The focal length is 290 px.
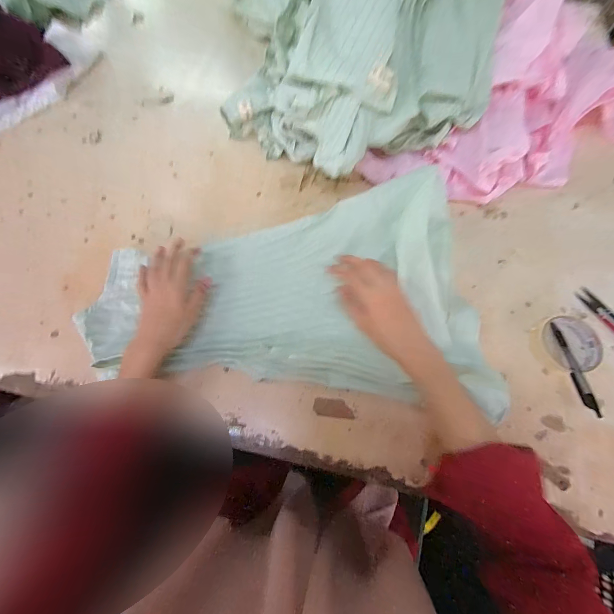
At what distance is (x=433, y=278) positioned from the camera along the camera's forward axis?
0.387 metres

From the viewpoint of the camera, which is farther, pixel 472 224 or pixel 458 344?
pixel 472 224

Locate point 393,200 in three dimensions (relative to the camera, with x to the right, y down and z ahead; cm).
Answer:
(12.2, -15.0, 40.7)

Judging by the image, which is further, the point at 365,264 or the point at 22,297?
the point at 22,297

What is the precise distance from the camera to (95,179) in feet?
1.758

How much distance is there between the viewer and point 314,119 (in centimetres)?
46.6

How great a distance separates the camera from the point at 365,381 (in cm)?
40.8

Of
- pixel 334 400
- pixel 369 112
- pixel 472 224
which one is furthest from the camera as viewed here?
pixel 472 224

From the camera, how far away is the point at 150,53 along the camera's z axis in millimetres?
674

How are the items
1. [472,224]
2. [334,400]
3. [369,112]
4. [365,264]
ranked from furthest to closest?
1. [472,224]
2. [369,112]
3. [334,400]
4. [365,264]

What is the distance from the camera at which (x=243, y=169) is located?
547mm

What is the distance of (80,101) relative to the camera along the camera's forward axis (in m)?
0.609

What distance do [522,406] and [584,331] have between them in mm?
152

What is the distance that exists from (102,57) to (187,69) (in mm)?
192

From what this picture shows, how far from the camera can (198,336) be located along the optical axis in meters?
0.414

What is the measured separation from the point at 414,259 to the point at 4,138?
0.778 m

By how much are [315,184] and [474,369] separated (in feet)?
1.330

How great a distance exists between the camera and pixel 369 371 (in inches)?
16.18

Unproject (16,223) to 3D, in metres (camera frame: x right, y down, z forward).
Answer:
(-0.494, -0.141, 0.492)

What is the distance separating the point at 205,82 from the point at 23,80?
340mm

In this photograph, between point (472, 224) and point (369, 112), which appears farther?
point (472, 224)

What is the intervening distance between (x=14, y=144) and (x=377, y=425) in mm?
810

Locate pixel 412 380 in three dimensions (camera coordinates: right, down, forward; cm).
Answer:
(12.3, 8.5, 33.8)
